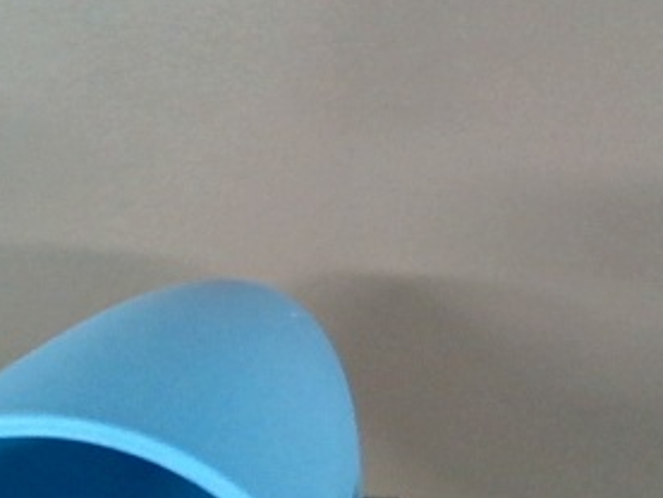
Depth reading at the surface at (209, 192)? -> About 28.4 centimetres.
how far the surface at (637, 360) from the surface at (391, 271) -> Close to 8.0 centimetres.
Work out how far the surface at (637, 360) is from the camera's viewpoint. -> It's roughly 27.8 centimetres from the lens.
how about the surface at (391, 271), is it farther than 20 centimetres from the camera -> yes
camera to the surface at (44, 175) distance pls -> Roughly 28.9 centimetres.
